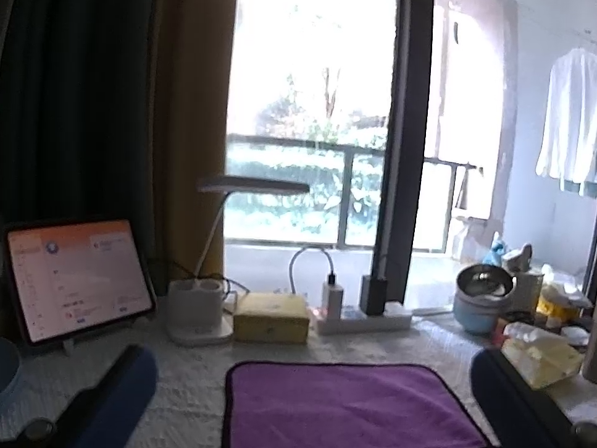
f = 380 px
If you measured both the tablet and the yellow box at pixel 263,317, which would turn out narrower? The yellow box
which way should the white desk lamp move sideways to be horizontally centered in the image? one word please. Right
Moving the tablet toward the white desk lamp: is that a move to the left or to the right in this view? Right
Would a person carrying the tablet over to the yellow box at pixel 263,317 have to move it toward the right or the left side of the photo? Right
